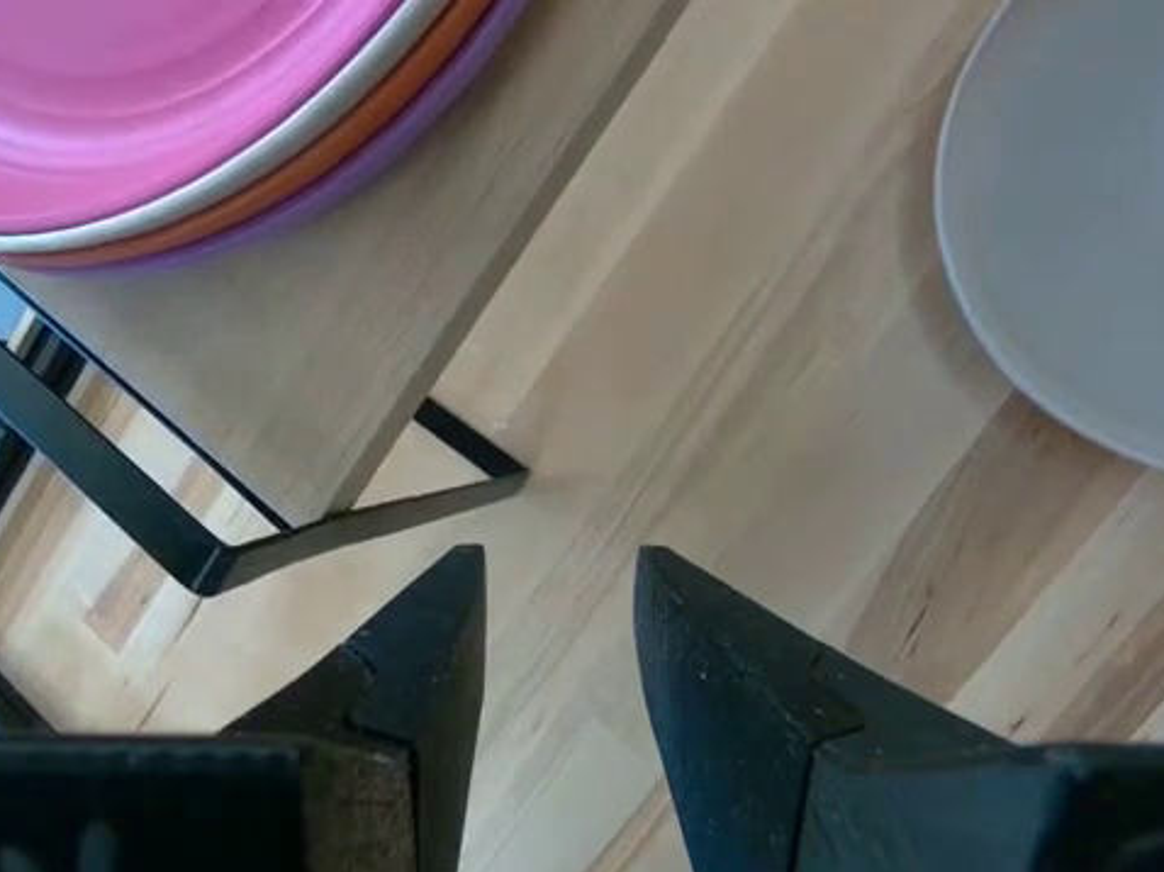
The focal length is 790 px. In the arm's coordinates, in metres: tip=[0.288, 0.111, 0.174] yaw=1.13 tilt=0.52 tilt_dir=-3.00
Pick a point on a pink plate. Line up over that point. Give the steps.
Pink plate: pixel (140, 71)
Going straight down, the gripper lands at: (686, 539)
Gap right in the image ≈ -0.077 m
Gap up in the image ≈ 0.089 m
Image right, in the arm's axes = (cos(yaw), sin(yaw)) = (cos(1.13), sin(1.13)) = (0.427, 0.904)
Image up, in the arm's axes = (-sin(yaw), cos(yaw)) = (-0.904, 0.427)
Move = gap right · image right + gap up · image up = -0.077 · (0.427, 0.904) + 0.089 · (-0.904, 0.427) = (-0.113, -0.032) m
Goal = tip + move = (0.288, 0.111) + (-0.113, -0.032) = (0.175, 0.079) m
Distance to move = √((-0.113)² + (-0.032)²) = 0.117 m
Lined up before the move (within 0.02 m)? 0.117 ≥ 0.02, so no
